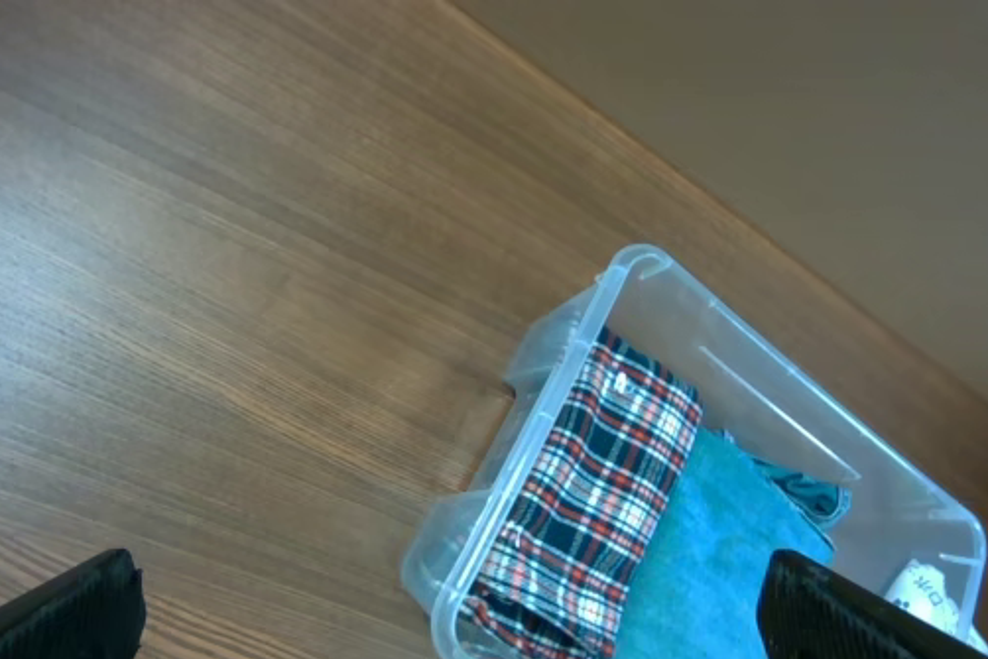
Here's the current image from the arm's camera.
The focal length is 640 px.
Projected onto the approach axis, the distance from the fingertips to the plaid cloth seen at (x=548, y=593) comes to 0.233 metres.
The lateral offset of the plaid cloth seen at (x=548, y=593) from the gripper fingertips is 0.059 metres right.
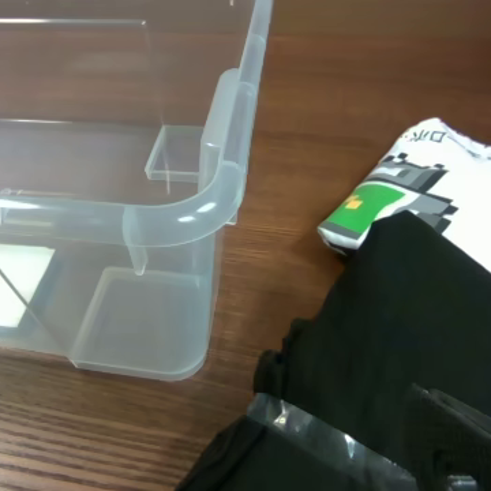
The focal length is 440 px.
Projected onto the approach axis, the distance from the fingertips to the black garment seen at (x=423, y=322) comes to 0.085 metres.
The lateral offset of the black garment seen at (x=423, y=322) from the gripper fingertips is 0.095 metres right.
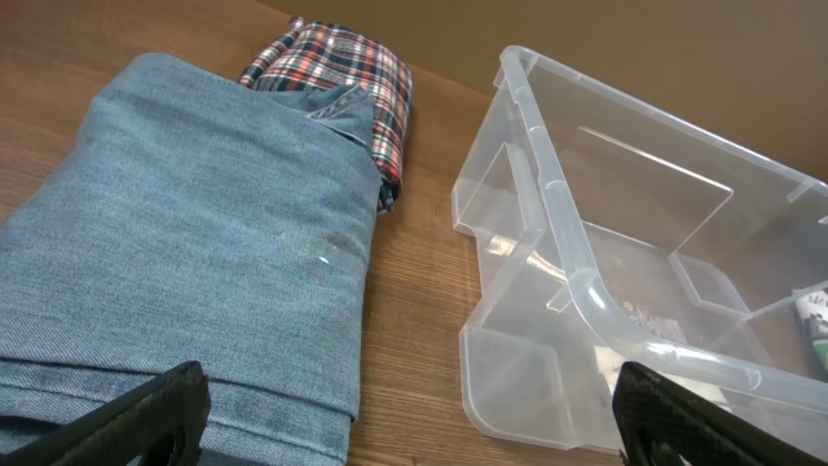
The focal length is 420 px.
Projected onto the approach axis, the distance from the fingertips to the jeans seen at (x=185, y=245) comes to 0.116 metres.
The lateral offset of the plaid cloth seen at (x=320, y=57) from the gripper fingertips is 0.085 metres left.
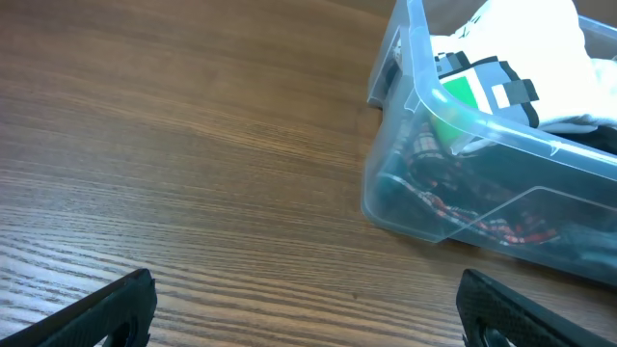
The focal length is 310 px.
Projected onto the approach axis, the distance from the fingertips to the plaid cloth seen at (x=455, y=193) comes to 0.119 metres.
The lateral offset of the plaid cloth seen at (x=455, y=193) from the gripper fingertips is 0.102 metres right.
